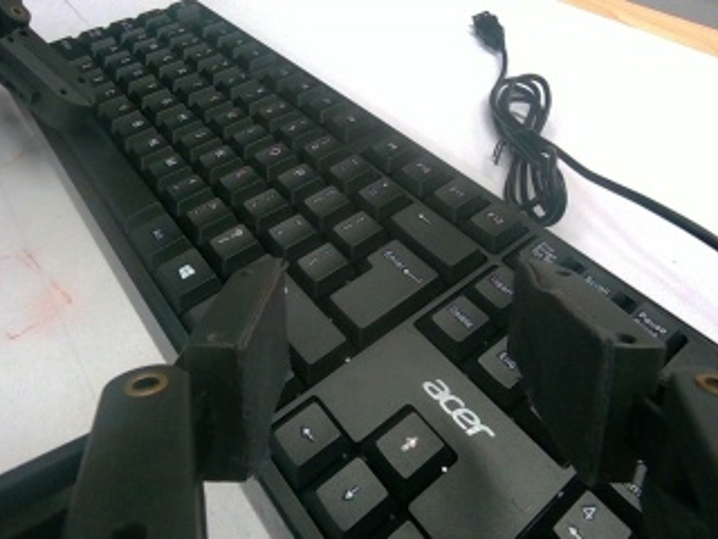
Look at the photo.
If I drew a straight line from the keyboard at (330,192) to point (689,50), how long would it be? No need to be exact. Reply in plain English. A string stretched from the keyboard at (330,192) to point (689,50) would measure 11 inches.
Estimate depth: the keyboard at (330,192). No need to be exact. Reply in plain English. The keyboard at (330,192) is at a depth of 7 inches.
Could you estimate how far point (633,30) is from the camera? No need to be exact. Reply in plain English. The photo places point (633,30) at a depth of 13 inches.
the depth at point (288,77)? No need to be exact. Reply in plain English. From the lens, point (288,77) is about 10 inches away.
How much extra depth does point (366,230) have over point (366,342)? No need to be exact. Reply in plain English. Measured from the camera, point (366,230) sits behind point (366,342) by 1 inch.
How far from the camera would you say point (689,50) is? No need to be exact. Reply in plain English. Point (689,50) lies at roughly 13 inches from the camera.
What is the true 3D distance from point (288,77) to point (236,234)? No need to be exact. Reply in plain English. The distance separating point (288,77) and point (236,234) is roughly 4 inches.
